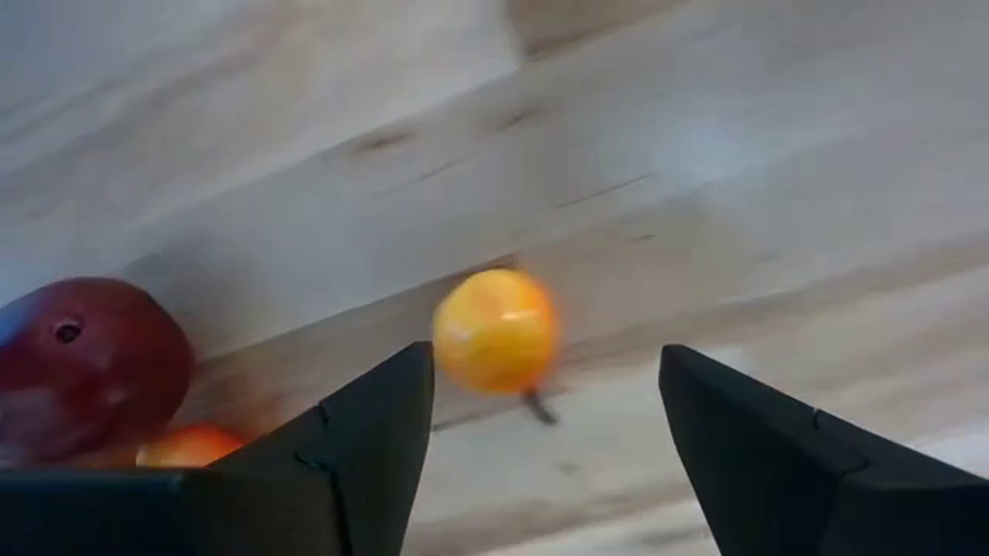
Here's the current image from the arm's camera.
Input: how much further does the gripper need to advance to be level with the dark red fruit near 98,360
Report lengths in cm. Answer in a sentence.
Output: For the fingertips to be even with the dark red fruit near 98,360, the arm must advance 0.7 cm.
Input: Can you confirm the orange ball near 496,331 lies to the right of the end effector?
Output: No
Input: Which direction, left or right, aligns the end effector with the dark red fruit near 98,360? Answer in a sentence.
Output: In the photo, the dark red fruit near 98,360 is found to the left of the gripper.
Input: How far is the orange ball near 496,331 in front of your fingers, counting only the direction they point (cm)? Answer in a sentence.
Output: Projected onto the approach axis, the distance from the fingertips to the orange ball near 496,331 comes to 1.3 cm.
